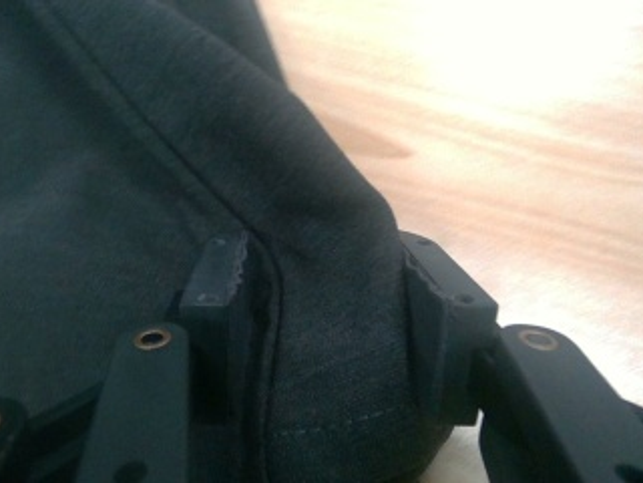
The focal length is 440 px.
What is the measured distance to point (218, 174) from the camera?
0.103 metres

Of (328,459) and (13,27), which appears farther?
(13,27)

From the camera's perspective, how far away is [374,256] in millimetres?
92

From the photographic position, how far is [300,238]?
0.317 ft

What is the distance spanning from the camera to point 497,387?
0.068 meters

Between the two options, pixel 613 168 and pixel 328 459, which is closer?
pixel 328 459

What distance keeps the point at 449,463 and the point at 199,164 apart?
84 mm

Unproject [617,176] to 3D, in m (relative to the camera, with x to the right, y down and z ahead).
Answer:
(0.080, -0.018, 0.126)

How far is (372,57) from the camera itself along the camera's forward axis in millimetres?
141

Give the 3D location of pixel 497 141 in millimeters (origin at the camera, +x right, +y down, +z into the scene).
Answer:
(50, -29, 131)

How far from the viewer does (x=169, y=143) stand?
10.8cm

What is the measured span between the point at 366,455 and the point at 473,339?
0.097 ft

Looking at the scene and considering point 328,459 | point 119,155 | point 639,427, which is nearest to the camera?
point 639,427

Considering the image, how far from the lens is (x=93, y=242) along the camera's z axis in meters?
0.103

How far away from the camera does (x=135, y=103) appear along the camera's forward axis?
0.371ft

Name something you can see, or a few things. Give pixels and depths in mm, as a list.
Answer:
- cloth (316,250): 95 mm

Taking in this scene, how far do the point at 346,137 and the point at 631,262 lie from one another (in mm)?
81

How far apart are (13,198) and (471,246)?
124 mm
